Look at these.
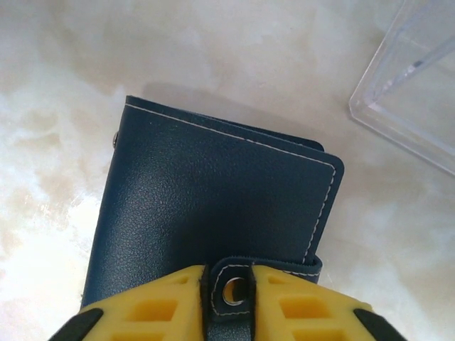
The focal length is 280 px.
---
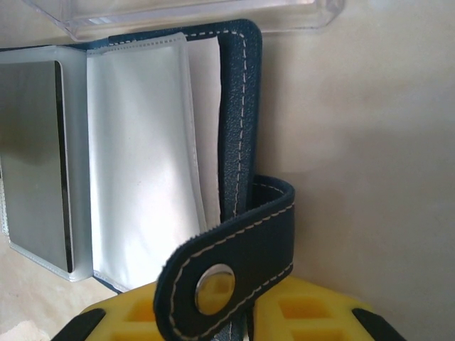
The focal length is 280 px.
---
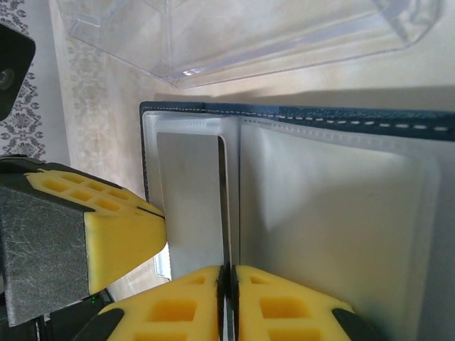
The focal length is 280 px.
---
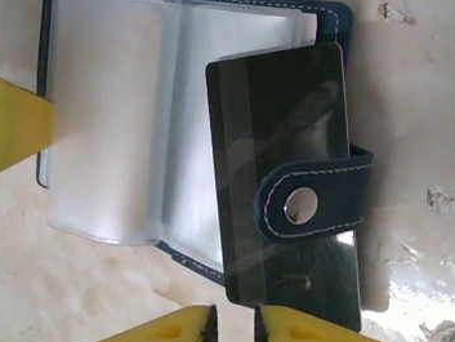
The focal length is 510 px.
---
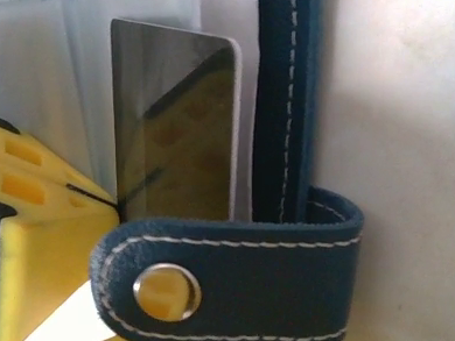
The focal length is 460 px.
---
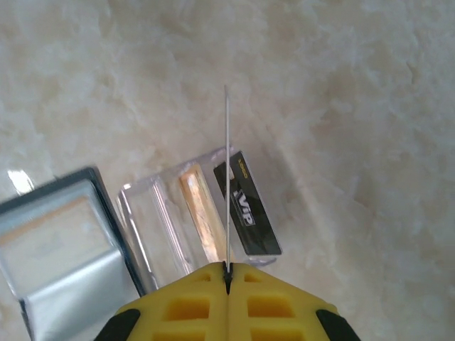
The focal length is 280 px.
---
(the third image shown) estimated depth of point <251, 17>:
0.088 metres
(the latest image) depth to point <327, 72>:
0.322 metres
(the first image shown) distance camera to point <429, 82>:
0.106 metres
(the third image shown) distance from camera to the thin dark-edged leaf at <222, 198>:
0.095 metres
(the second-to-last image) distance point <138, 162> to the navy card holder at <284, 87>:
0.042 metres
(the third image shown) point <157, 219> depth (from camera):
0.130 metres
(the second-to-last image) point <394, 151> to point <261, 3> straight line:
0.034 metres
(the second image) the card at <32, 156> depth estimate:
0.118 metres
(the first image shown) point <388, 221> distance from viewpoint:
0.112 metres
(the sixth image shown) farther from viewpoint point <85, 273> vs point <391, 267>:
point <391, 267>
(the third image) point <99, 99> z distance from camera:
0.274 metres
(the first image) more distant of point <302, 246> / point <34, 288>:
point <34, 288>
